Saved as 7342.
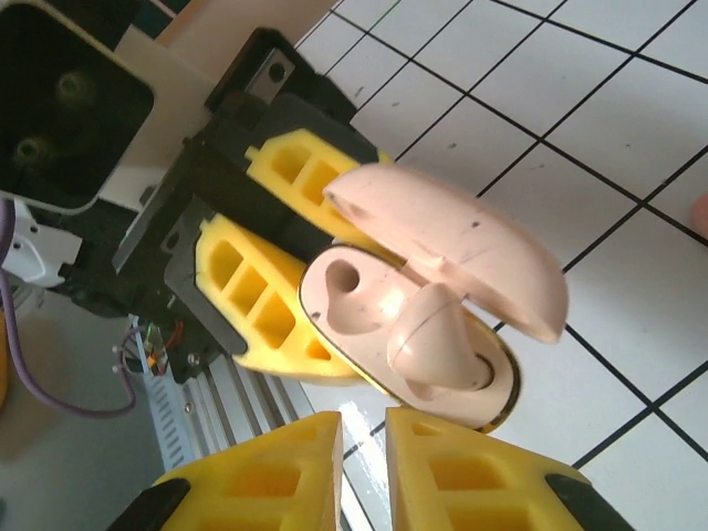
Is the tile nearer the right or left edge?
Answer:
Right
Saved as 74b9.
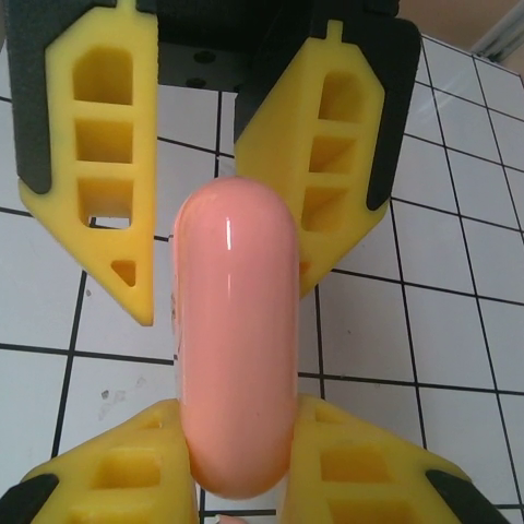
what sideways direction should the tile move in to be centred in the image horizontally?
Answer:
Right
